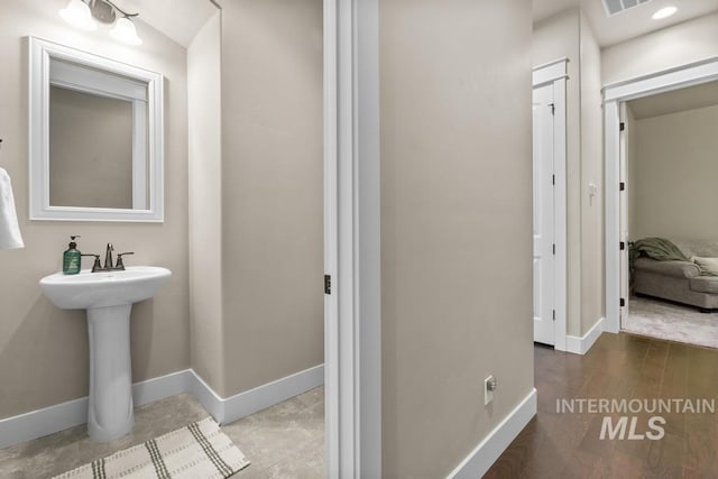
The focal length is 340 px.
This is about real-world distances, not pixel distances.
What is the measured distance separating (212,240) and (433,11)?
1.52 m

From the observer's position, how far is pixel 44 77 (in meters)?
1.72

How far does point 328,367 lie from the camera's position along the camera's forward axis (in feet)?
3.25

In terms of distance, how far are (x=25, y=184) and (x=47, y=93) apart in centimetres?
48

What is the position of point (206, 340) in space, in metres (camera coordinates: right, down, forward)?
(-0.89, 0.59, 2.00)

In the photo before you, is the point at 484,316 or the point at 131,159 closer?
the point at 484,316

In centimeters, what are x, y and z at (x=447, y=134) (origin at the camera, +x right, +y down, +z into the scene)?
(32, -38, 122)

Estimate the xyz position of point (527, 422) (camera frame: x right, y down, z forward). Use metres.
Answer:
(0.88, 0.95, 1.78)

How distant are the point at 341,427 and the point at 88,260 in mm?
1763

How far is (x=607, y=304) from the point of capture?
324 centimetres

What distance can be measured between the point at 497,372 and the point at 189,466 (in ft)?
4.67

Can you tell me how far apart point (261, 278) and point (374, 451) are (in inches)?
49.4

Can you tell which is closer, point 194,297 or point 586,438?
point 586,438

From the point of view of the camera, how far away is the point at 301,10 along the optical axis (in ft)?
6.89

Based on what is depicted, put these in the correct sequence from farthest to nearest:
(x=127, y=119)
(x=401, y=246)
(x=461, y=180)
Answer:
(x=127, y=119)
(x=461, y=180)
(x=401, y=246)

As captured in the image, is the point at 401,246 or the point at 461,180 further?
the point at 461,180

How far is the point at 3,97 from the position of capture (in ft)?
5.32

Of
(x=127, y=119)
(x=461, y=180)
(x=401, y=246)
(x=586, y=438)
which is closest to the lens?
(x=401, y=246)

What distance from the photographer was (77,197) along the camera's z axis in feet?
6.09

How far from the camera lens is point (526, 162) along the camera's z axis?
178 cm

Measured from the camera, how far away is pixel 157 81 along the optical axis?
6.79ft

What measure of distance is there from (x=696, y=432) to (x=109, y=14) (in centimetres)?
373

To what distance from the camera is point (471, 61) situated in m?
1.35
